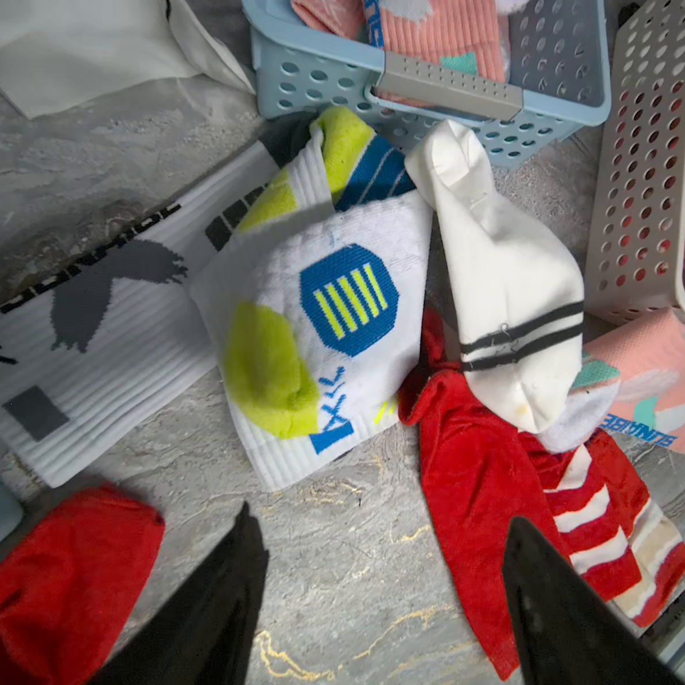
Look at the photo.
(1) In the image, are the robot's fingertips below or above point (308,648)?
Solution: above
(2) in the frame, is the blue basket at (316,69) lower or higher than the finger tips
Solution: higher
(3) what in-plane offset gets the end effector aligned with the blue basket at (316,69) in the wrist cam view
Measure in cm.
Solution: left: 3.6, up: 10.9
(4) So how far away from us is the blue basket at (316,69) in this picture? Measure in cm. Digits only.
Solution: 19.9
